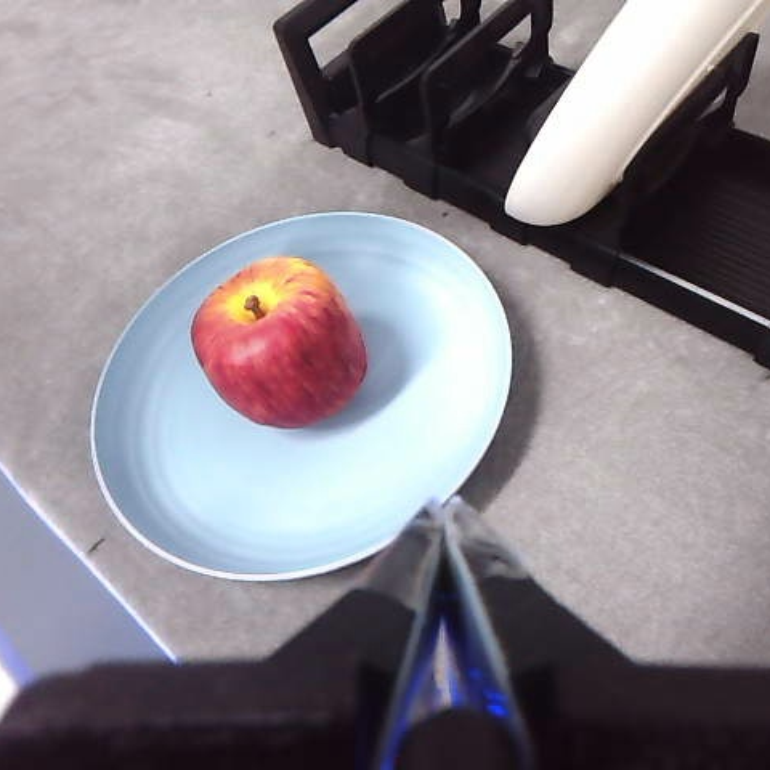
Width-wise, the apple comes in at 6.7 centimetres.
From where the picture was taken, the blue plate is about 33.1 centimetres away.
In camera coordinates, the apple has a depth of 29.3 centimetres.
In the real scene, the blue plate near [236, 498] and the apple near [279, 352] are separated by 8.1 centimetres, point to point.
